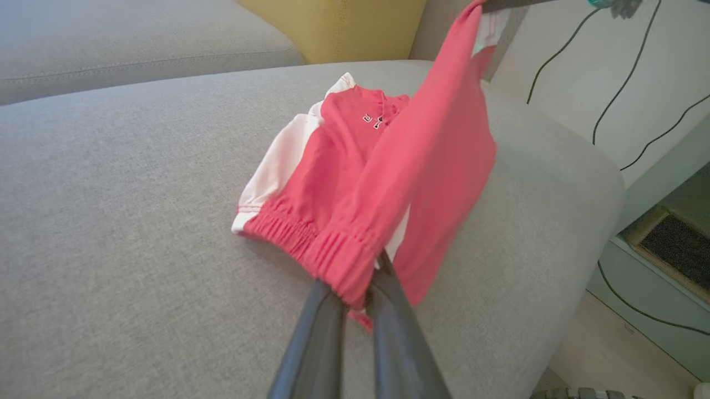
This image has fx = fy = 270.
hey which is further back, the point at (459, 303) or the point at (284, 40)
the point at (284, 40)
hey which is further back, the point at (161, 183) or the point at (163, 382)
the point at (161, 183)
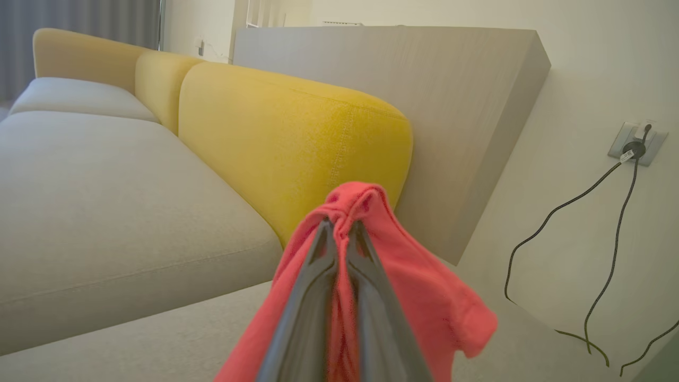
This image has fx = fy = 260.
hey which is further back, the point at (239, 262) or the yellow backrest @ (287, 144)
the yellow backrest @ (287, 144)
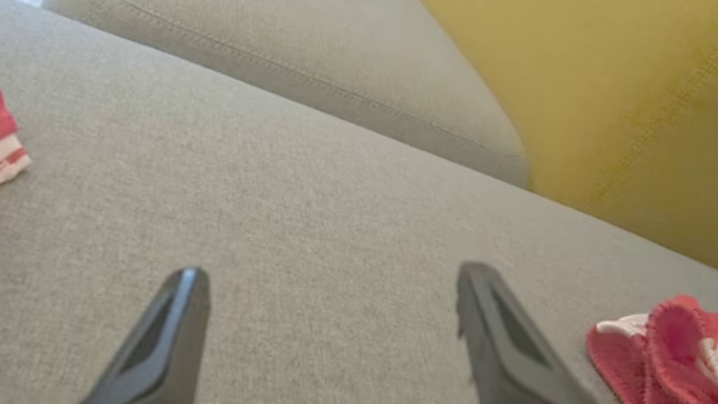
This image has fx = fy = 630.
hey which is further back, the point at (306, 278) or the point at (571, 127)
the point at (571, 127)
